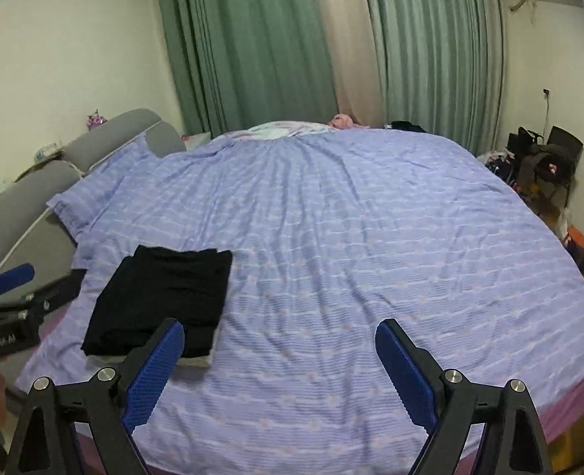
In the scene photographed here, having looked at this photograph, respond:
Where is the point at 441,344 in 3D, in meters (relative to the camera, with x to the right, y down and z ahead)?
(0.313, 0.217, 0.444)

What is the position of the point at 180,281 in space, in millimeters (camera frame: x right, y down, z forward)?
(-244, 96, 532)

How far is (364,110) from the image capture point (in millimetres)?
2125

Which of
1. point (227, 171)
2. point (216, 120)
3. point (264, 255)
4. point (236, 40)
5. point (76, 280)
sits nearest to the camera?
point (76, 280)

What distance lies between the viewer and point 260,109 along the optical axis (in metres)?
2.16

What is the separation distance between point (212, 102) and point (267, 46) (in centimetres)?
70.9

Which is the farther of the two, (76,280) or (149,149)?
(149,149)

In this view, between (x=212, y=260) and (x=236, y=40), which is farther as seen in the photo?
(x=236, y=40)

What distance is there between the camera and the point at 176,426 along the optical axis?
35.5 centimetres

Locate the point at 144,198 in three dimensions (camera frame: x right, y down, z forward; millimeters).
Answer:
(-523, -143, 822)

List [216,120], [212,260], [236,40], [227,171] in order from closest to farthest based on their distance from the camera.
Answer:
[212,260]
[227,171]
[236,40]
[216,120]

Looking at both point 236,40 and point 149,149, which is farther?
point 236,40

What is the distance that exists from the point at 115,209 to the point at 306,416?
90.4 cm

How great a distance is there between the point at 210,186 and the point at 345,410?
930 mm

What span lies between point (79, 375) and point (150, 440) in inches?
10.23

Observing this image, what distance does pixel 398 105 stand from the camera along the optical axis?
207.7cm

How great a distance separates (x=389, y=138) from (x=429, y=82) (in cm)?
120.8

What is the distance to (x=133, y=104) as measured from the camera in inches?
61.04

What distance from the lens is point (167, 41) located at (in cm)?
168.1

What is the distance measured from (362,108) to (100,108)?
6.884ft

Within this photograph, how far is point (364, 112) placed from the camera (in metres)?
2.14

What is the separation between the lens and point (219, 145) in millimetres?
1488

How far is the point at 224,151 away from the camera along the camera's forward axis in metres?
1.44
